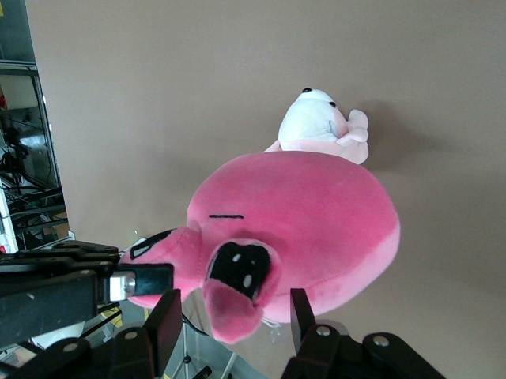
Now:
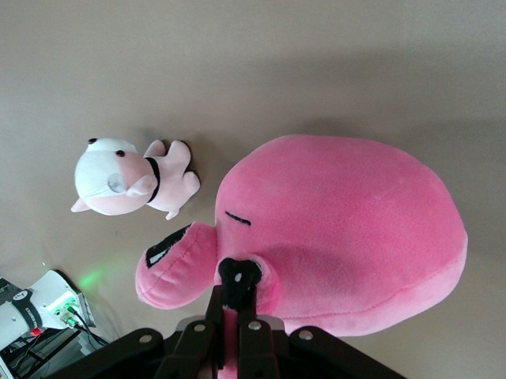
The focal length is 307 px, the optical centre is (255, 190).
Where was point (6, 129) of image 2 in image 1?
[146, 96]
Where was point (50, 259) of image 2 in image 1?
[144, 227]
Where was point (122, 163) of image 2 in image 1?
[335, 112]
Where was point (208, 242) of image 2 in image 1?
moved
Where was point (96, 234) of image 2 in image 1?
hidden
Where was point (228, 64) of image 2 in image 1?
[445, 36]
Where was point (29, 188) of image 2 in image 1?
[149, 154]
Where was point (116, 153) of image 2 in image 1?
[330, 103]
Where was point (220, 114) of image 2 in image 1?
[417, 86]
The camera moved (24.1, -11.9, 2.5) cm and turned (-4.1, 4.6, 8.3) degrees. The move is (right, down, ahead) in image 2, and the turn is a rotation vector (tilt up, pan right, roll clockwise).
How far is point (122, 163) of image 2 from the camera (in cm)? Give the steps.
In image 1: (335, 112)
Lens distortion: small
Without the rotation = (335, 112) rotated by (4.1, -4.6, -8.3) degrees = (297, 81)
Disparity in x = 297 - 122 = 175 px
Pixels from centre = 297 - 255 = 42 px
Depth = (focal length * move right - pixels from centre * move ahead) / disparity = (307 * 24.1 - 42 * 2.5) / 175 = (7398.7 - 105) / 175 = 7293.7 / 175 = 41.7 cm
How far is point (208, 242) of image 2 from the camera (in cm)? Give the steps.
In image 1: it moved, so can't triangulate
Depth by eye: about 20.8 cm
